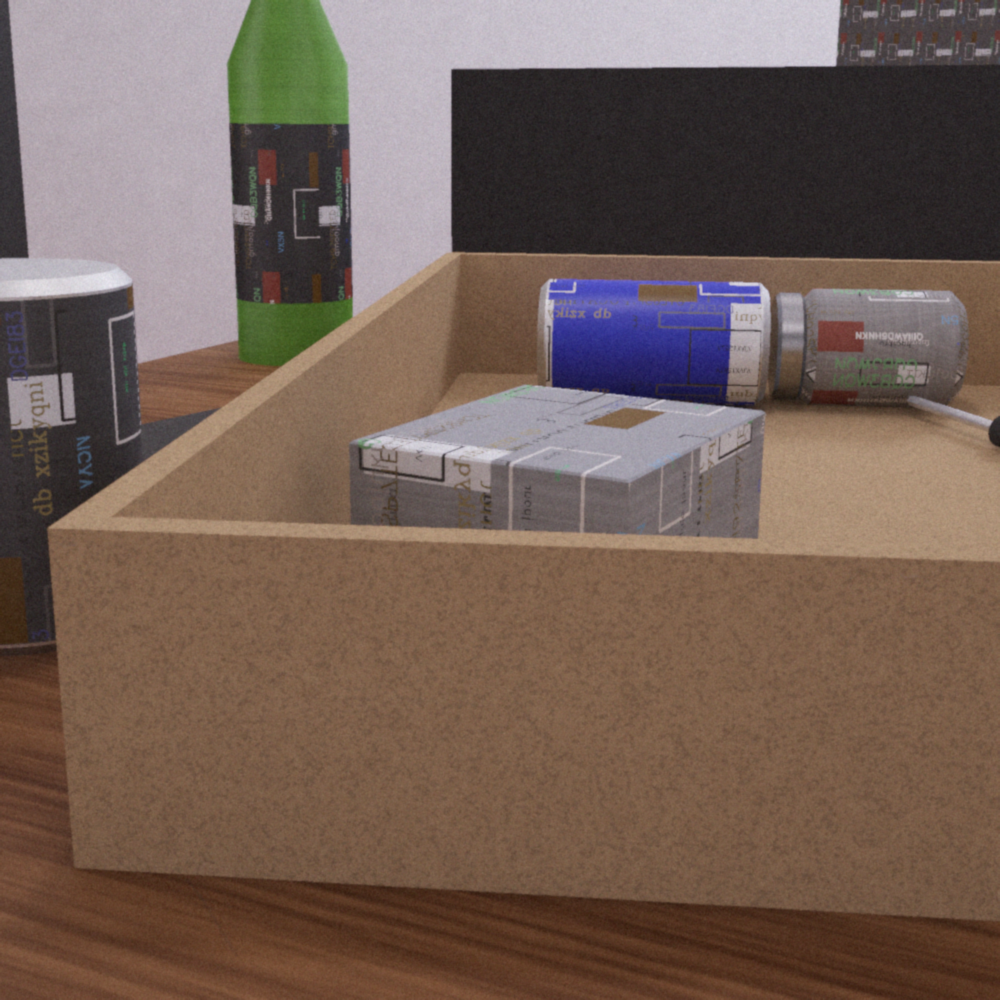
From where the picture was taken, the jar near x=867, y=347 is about 73.7 centimeters away.
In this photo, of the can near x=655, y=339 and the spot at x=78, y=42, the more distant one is the spot at x=78, y=42.
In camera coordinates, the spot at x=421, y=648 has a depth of 27.9 centimeters.
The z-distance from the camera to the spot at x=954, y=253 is 114.2 centimeters.
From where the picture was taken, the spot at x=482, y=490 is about 42.1 centimeters away.
